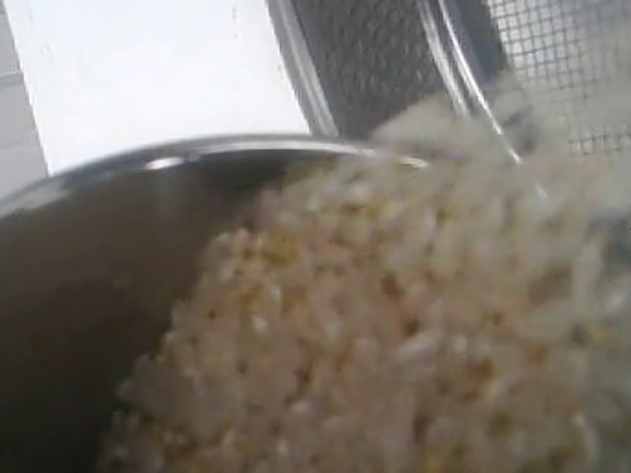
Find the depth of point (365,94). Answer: 17.2 cm
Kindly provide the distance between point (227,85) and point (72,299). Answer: 20.1 cm
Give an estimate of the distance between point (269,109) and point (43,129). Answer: 19.3 cm
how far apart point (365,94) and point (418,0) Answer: 2.7 cm
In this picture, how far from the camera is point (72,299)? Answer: 10.6 cm
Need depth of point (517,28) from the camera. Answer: 18.9 cm
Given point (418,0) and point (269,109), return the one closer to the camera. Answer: point (418,0)
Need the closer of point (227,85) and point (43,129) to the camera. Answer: point (227,85)
